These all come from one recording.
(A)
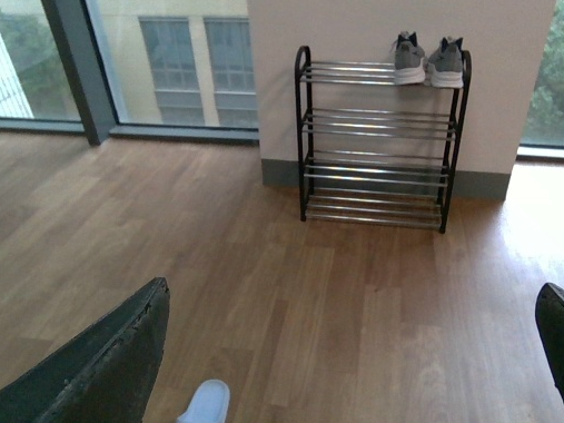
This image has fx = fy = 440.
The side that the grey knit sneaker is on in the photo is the right.
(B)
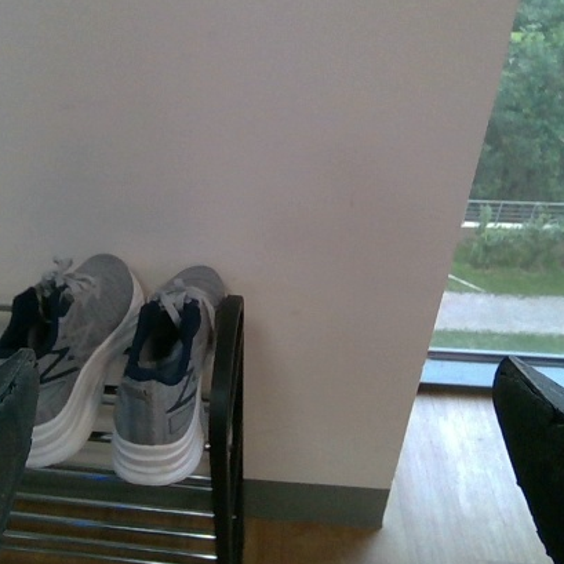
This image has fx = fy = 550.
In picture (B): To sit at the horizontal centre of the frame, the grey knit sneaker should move right.
